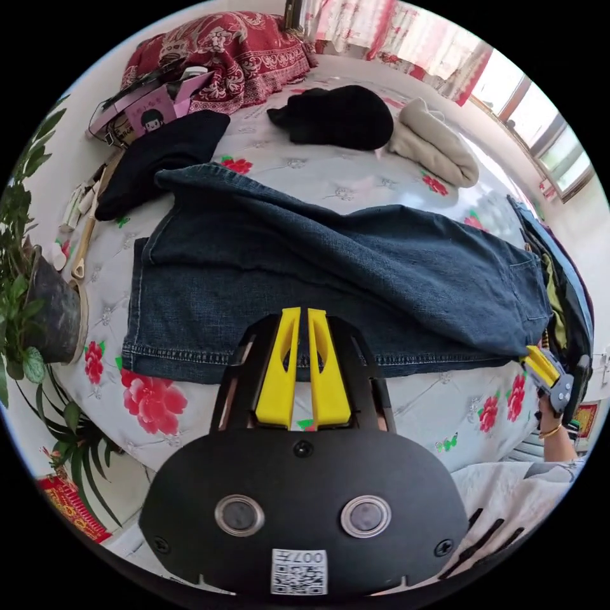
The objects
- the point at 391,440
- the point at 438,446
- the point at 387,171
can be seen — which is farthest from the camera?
the point at 387,171

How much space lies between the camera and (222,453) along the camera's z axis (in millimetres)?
42

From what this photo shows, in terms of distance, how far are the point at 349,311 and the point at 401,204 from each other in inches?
9.79

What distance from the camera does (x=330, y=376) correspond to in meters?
0.076

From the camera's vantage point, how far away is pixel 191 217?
221mm

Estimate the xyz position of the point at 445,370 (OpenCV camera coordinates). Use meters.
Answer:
(0.211, 0.094, 0.215)

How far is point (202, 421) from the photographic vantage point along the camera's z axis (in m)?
0.176

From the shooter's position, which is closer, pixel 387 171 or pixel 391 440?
pixel 391 440

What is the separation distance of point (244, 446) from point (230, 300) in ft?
0.607

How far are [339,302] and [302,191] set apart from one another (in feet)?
0.643

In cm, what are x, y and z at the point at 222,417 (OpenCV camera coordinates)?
(-3.5, 4.4, 6.0)

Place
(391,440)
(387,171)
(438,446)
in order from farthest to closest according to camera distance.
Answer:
(387,171), (438,446), (391,440)

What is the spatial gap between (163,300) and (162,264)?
0.193ft

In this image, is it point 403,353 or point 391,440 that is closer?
point 391,440

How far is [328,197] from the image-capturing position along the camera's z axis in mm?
260

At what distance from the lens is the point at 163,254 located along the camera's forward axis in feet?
0.660

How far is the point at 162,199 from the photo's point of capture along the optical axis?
23.9cm

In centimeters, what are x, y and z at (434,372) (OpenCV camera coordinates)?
(19.0, 9.4, 21.5)

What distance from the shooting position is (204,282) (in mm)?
209

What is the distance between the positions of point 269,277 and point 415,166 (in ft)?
1.575

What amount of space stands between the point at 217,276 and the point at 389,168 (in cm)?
42.1

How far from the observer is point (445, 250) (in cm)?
24.4
